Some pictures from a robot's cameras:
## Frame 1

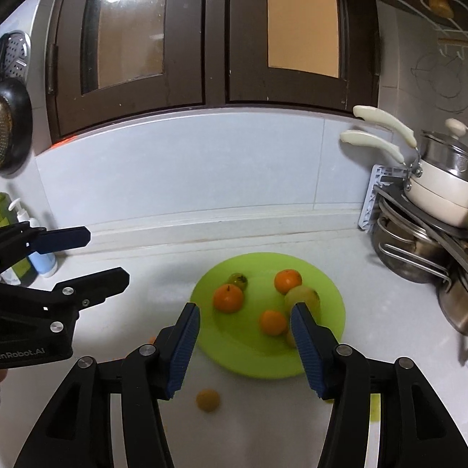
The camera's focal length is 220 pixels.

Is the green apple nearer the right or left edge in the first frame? Right
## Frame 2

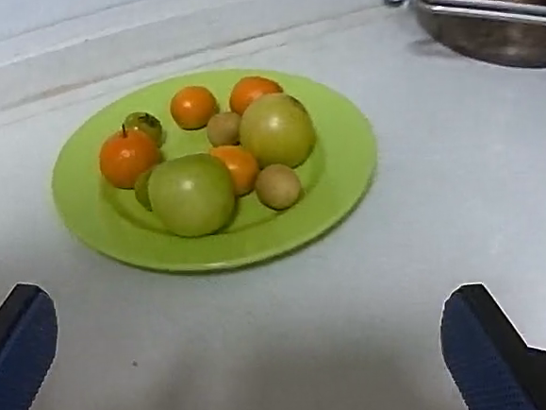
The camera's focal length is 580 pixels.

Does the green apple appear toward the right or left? Left
